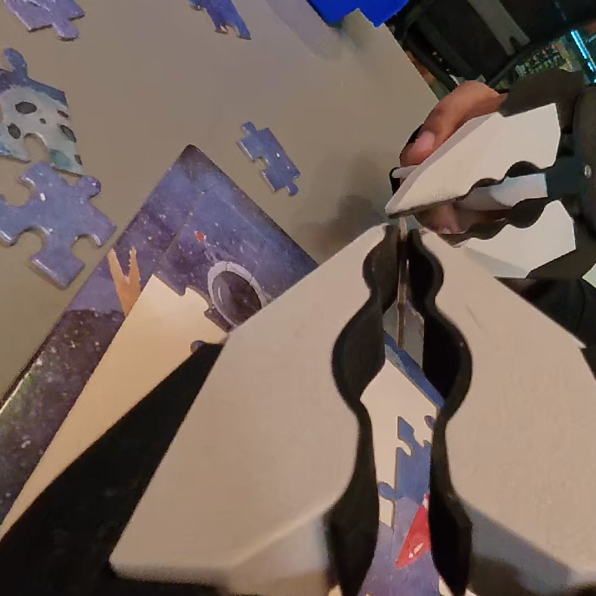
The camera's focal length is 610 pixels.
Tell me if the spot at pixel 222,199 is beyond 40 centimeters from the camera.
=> No.
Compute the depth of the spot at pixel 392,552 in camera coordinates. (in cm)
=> About 22.4 centimeters.
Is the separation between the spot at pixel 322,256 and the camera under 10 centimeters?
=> No.
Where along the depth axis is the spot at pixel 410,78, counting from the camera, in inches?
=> About 21.7 inches.
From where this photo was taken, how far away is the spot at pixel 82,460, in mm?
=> About 84 millimeters.
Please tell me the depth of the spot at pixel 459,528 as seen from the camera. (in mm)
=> About 70 millimeters.
